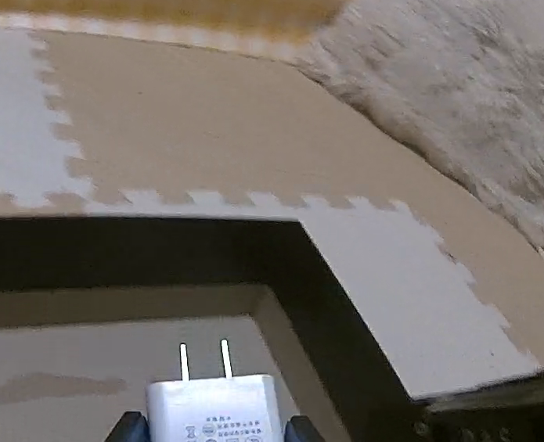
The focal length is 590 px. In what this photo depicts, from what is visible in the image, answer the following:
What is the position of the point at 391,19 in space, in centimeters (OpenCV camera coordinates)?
(13.5, -22.6, 61.5)

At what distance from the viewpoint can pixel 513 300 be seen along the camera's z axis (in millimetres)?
459

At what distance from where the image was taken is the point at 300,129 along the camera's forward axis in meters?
0.56

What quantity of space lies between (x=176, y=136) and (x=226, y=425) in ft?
1.16

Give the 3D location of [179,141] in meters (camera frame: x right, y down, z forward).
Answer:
(-0.073, -0.064, 0.459)

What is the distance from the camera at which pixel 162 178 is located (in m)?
0.41

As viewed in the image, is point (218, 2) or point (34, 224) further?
point (218, 2)

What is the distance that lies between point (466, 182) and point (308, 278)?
0.37 m

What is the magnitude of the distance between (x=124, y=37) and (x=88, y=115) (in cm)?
19.4

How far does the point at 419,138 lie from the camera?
1.984 feet

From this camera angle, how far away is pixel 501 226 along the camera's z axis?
0.57 meters

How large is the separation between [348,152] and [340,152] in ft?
0.04

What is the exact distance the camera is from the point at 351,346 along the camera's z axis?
0.822 feet

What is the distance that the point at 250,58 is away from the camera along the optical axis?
2.201 ft

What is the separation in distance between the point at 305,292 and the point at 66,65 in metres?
0.35

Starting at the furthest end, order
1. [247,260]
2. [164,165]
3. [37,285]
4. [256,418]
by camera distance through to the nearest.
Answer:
[164,165] > [247,260] > [37,285] > [256,418]

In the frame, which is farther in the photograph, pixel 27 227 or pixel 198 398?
pixel 27 227

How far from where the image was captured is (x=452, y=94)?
57.6 centimetres

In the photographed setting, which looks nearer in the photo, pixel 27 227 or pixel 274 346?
pixel 27 227

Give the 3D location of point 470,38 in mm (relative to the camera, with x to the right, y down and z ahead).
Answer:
(207, -192, 562)

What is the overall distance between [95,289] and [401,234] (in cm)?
27.9

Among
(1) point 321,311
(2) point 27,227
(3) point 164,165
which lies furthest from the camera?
(3) point 164,165

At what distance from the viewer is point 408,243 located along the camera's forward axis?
461 mm
